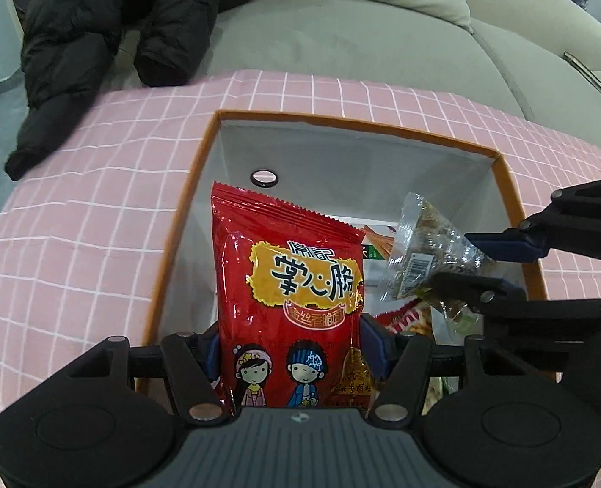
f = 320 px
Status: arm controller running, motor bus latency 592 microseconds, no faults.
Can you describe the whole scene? An open box with a brown rim sits on a checked cloth, with several snack packets inside it. Two black grippers reach in, one around a large bag with cartoon figures and the other around a clear packet. Behind the table is a pale sofa, with a dark puffy garment at the top left.
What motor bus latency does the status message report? The reported motor bus latency is 592 microseconds.
Need the closer of the spot at (333, 97) and the red snack bag at pixel (288, 284) to the camera. the red snack bag at pixel (288, 284)
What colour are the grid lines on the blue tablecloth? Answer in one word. White; the tablecloth is pink.
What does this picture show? A gripper holds a packaged snack over an open box of other packets, while another gripper at the right holds a clear packet.
The spot at (137, 364) — depth? 8.2 cm
